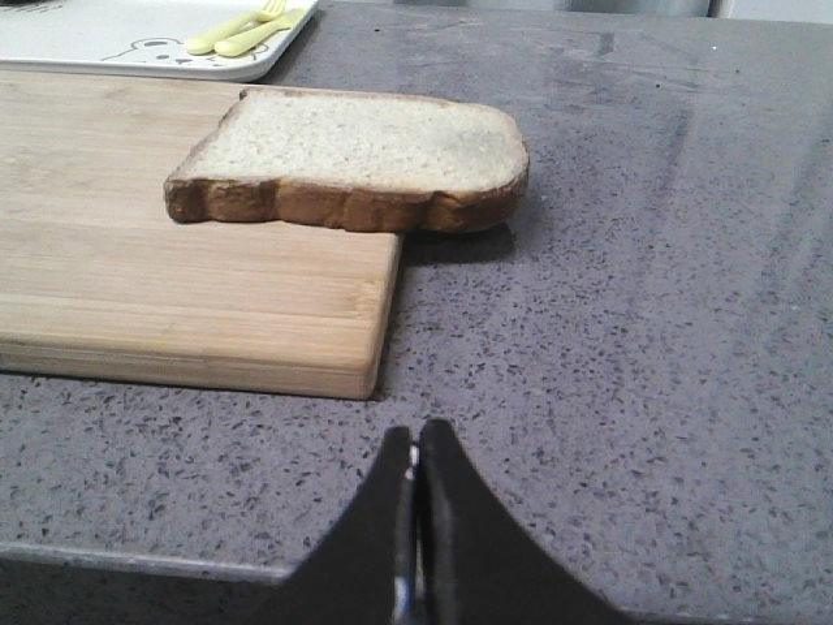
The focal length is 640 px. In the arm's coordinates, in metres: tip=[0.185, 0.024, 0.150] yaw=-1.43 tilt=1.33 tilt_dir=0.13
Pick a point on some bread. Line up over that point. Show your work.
Bread: pixel (359, 164)
Going straight down, the gripper lands at: (428, 614)
Offset right in the picture ≈ -0.024 m
Offset up in the picture ≈ 0.166 m
Picture right, in the arm's axes = (cos(yaw), sin(yaw)) = (cos(-1.43), sin(-1.43)) = (0.140, -0.990)
Picture up, in the arm's axes = (-sin(yaw), cos(yaw)) = (0.990, 0.140)
Move = offset right · picture right + offset up · picture up = -0.024 · (0.140, -0.990) + 0.166 · (0.990, 0.140) = (0.161, 0.047) m
New position = tip + move = (0.185, 0.024) + (0.161, 0.047) = (0.346, 0.071) m
Distance to move = √(0.161² + 0.047²) = 0.168 m
Lined up to begin with (within 0.02 m)? 0.168 ≥ 0.02, so no
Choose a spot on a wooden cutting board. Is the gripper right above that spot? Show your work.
Wooden cutting board: pixel (168, 261)
Going straight down, the gripper lands at: (428, 614)
Offset right in the picture ≈ -0.089 m
Offset up in the picture ≈ 0.116 m
Picture right, in the arm's axes = (cos(yaw), sin(yaw)) = (cos(-1.43), sin(-1.43)) = (0.140, -0.990)
Picture up, in the arm's axes = (-sin(yaw), cos(yaw)) = (0.990, 0.140)
Move = offset right · picture right + offset up · picture up = -0.089 · (0.140, -0.990) + 0.116 · (0.990, 0.140) = (0.102, 0.104) m
New position = tip + move = (0.185, 0.024) + (0.102, 0.104) = (0.287, 0.128) m
Distance to move = √(0.102² + 0.104²) = 0.146 m
Lined up (within 0.02 m)? 0.146 ≥ 0.02, so no
